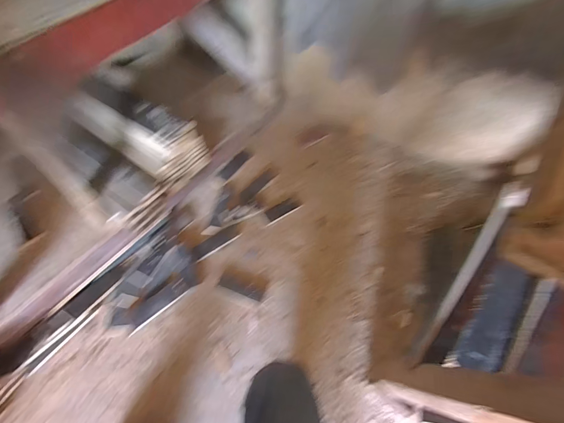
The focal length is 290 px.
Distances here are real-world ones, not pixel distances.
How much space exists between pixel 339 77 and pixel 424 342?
0.857m

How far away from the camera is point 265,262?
0.895m

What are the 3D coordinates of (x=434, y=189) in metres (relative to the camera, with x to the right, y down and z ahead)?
(0.552, -0.079, 1.037)

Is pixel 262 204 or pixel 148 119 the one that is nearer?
pixel 148 119

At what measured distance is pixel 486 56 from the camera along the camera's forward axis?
77.1 centimetres

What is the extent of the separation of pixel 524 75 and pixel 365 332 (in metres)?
0.787

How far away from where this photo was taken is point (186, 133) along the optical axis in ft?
2.513

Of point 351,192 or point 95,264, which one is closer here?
point 95,264

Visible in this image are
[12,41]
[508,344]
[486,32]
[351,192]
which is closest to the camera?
[12,41]

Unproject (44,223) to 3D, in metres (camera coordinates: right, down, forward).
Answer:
(-0.629, 0.032, 0.762)

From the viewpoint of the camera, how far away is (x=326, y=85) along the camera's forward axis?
1.047 meters

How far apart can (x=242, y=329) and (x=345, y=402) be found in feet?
1.043

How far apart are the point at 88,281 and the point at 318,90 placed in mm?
977

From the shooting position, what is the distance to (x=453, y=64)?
0.832 metres

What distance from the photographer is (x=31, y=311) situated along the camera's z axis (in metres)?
0.705

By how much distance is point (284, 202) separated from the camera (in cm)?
102.4

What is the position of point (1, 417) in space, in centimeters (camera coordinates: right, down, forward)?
(-64.0, 47.0, 65.5)

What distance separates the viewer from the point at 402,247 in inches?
39.46

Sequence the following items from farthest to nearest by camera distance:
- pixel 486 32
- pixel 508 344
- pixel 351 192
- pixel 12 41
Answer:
pixel 351 192
pixel 486 32
pixel 508 344
pixel 12 41

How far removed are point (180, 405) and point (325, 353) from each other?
1.258 ft

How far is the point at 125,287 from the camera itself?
828mm

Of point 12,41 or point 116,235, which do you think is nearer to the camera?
point 12,41

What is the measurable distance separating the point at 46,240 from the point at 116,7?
1.953 ft
